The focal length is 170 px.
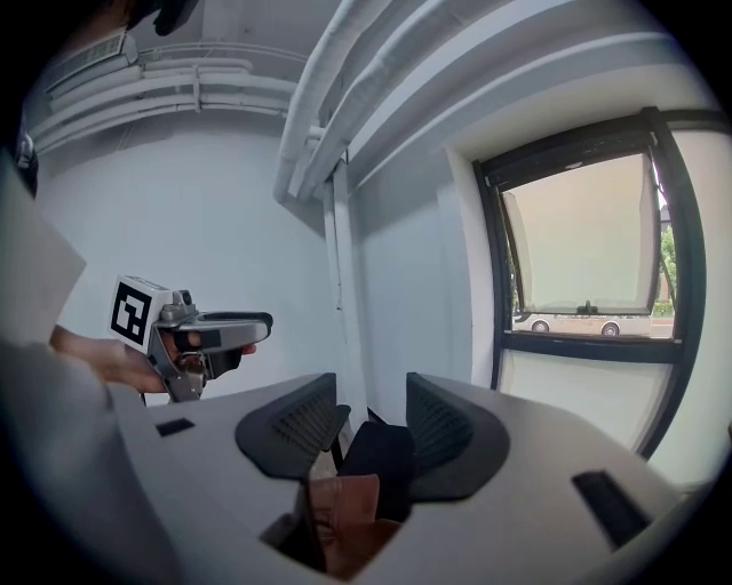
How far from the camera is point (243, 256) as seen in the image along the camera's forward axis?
110.6cm

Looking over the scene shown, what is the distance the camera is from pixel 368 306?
1.241 metres

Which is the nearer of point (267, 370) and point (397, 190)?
point (397, 190)

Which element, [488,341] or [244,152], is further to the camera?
[244,152]

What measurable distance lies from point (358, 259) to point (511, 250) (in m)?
0.996

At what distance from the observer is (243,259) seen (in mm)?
1107

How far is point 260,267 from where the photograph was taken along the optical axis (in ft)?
3.850

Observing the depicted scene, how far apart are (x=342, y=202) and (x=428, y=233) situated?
1.896ft

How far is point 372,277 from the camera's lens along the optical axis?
3.828 feet

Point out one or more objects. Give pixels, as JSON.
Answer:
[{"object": "garment", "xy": [349, 520]}]

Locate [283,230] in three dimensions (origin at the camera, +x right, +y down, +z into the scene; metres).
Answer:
(-0.677, -0.487, 1.265)

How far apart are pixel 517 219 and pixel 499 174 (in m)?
0.264

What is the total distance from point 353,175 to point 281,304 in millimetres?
1120

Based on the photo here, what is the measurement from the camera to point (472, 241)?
0.617 m

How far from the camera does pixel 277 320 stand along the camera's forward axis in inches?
48.54

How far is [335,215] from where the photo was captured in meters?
1.011

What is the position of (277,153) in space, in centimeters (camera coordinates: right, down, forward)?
(-81.1, -123.7, 120.9)

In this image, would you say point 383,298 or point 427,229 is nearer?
point 427,229
